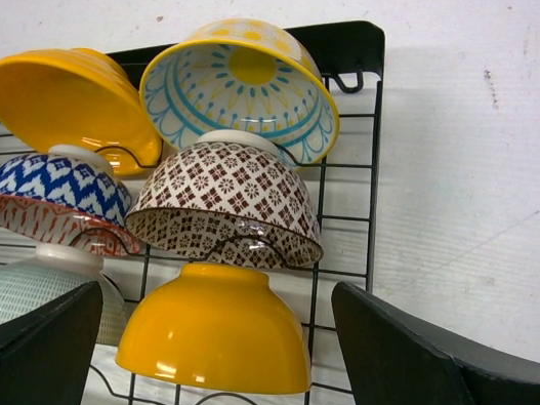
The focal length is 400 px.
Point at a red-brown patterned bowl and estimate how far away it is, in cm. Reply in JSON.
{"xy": [222, 201], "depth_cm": 18.3}
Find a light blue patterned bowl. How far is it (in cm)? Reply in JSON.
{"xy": [243, 75], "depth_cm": 26.7}
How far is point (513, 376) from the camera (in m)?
0.062
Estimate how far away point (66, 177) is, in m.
0.241
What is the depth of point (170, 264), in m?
0.322
